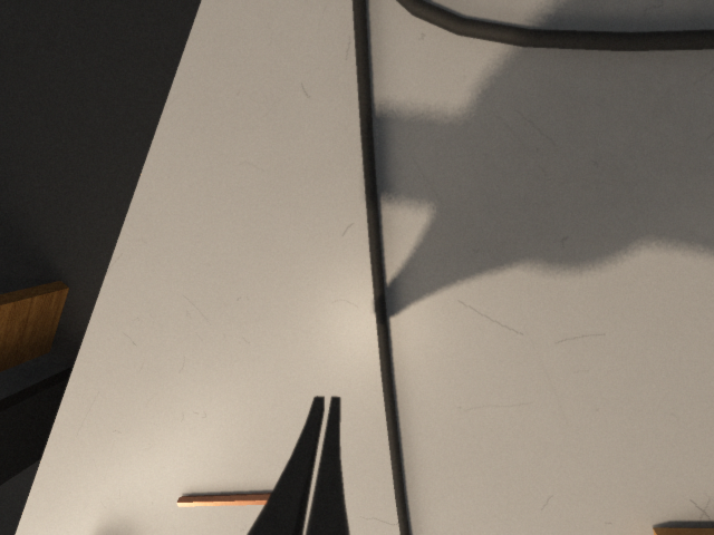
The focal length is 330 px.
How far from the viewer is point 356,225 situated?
128 millimetres

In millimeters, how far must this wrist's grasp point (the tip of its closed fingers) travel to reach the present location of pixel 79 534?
268

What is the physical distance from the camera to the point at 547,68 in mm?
101

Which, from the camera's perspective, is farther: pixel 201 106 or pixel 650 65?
pixel 201 106

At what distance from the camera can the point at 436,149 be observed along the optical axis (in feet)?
0.38

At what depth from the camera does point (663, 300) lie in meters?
0.11

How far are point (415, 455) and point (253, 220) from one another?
12.5 centimetres

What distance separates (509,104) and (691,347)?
10.0 cm

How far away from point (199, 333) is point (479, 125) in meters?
0.15

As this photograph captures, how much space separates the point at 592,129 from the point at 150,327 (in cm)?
20.6

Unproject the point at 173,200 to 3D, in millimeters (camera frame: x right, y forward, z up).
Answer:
(-83, 147, 31)

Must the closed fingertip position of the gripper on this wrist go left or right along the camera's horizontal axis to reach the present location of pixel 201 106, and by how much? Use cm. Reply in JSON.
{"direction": "left", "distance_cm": 5.5}

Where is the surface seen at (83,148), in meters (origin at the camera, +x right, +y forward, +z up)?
(-0.828, 0.986, 0.359)

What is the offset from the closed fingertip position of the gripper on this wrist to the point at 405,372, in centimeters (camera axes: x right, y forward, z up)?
(2.9, 3.5, -0.2)

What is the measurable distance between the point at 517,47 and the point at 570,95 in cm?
2.2

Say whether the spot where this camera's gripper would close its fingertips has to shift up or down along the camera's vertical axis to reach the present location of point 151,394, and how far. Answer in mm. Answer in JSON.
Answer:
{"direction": "down", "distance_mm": 27}

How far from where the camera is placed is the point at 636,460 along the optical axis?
0.393ft

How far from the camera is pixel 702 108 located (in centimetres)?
9.4

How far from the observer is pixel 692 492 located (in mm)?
117

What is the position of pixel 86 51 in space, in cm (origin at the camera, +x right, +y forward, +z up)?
(-75.4, 90.9, 60.2)

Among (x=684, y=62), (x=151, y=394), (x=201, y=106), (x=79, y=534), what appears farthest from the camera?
(x=79, y=534)

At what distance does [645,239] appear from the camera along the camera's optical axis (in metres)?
0.10

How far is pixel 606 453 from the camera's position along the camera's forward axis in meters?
0.12

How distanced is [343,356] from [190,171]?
0.10 meters

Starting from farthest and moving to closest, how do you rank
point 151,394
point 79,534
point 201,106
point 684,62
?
point 79,534 → point 151,394 → point 201,106 → point 684,62

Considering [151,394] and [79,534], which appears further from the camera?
[79,534]
